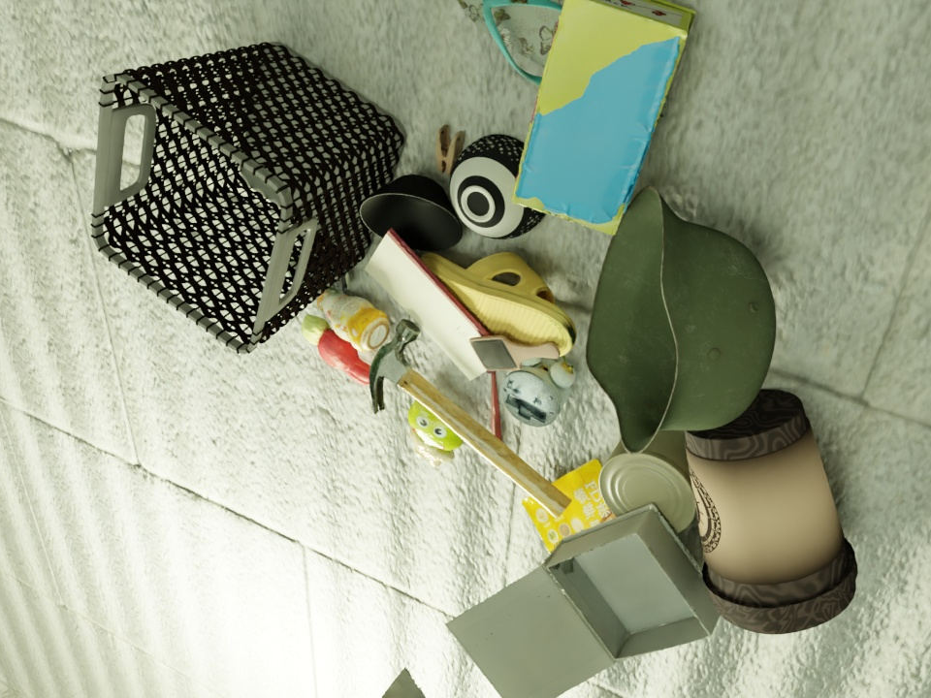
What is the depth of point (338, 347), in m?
1.240
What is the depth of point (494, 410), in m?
1.206
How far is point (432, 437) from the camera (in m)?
1.250
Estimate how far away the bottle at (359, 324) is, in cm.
121.8
